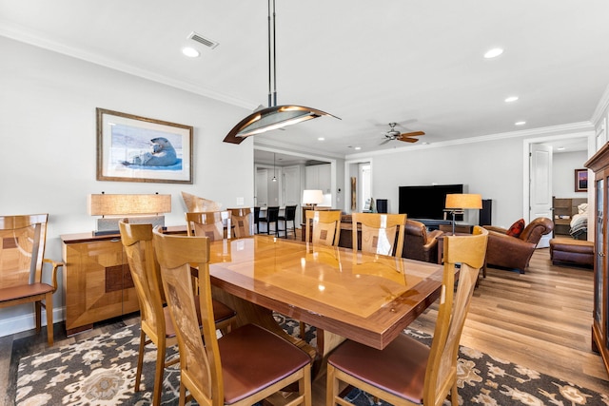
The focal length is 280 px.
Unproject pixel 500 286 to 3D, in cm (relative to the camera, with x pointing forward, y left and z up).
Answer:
(355, -251, -107)

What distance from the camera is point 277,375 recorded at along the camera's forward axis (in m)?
1.08

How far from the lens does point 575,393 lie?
164cm

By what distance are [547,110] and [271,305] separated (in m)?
5.60

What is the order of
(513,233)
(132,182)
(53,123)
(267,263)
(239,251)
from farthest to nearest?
(513,233)
(132,182)
(53,123)
(239,251)
(267,263)

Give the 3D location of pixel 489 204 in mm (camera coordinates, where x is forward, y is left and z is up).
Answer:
(6121, -4074, -42)

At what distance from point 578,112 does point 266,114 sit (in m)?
5.52

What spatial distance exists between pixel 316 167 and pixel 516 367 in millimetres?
8280

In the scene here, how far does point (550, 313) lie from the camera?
2.75m

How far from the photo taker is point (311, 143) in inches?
273

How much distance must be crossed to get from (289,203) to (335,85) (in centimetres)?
691

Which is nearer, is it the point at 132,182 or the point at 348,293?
the point at 348,293

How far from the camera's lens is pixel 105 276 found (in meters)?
2.49

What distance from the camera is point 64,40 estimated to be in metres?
2.49

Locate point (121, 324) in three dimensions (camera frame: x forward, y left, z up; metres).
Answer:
(2.56, 1.69, -1.12)

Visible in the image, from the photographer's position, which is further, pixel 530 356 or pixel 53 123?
pixel 53 123

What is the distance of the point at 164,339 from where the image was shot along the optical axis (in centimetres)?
135

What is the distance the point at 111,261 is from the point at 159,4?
7.12 feet

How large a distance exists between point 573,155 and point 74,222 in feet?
36.5

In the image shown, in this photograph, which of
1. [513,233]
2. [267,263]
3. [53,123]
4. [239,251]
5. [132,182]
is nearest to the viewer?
[267,263]

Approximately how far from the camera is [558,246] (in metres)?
4.46

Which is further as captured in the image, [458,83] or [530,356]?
[458,83]

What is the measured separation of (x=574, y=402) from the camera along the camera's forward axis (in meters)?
1.57
